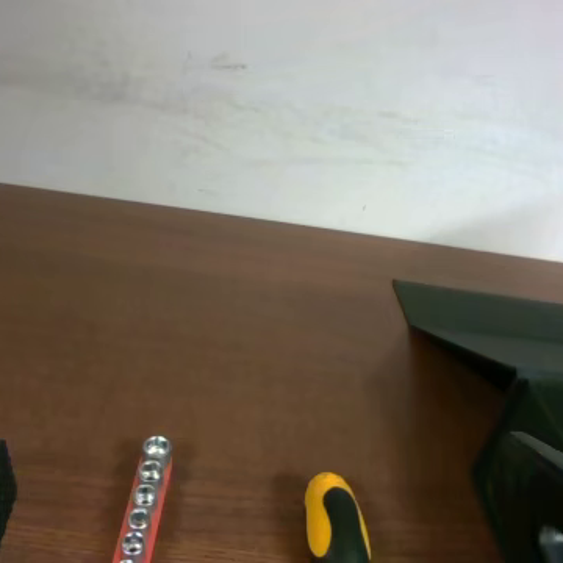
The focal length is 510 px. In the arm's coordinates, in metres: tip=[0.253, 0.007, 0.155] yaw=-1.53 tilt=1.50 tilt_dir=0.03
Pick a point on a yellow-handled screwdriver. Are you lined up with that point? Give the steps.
Yellow-handled screwdriver: at (337, 524)
Where the gripper would land, going straight down: below the image
Error right in the image ≈ 0.061 m
Error up in the image ≈ 0.087 m
Image right, in the arm's axes = (cos(yaw), sin(yaw)) = (cos(-1.53), sin(-1.53)) = (0.041, -0.999)
Image up, in the arm's axes = (-sin(yaw), cos(yaw)) = (0.999, 0.041)
Move = error right * image right + error up * image up = 0.061 * (0.041, -0.999) + 0.087 * (0.999, 0.041) = (0.089, -0.057) m
New position = tip + move = (0.253, 0.007) + (0.089, -0.057) = (0.342, -0.050) m
Length of the move = sqrt(0.089^2 + (-0.057)^2) = 0.106 m
Lined up (within 0.02 m)? 0.106 >= 0.02, so no
